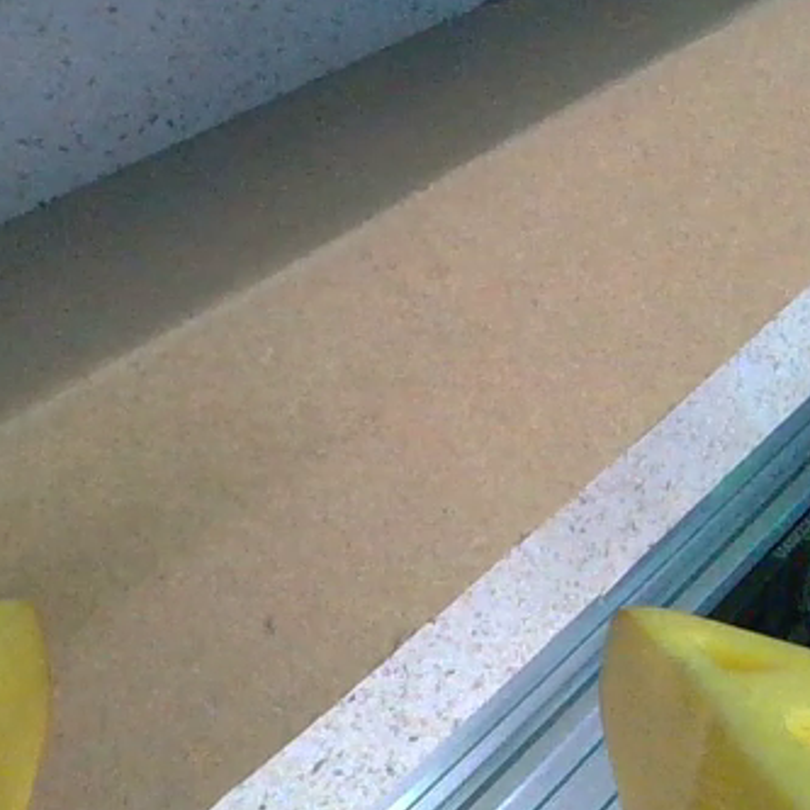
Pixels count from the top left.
**Looking through the wrist camera, do I go up or down to face the cardboard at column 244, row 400 head-on?**
up

**What forward advance puts the fingertips level with the cardboard?**
2.6 centimetres

**How far must I translate sideways so my jaws align with the cardboard?**
0.9 centimetres to the left

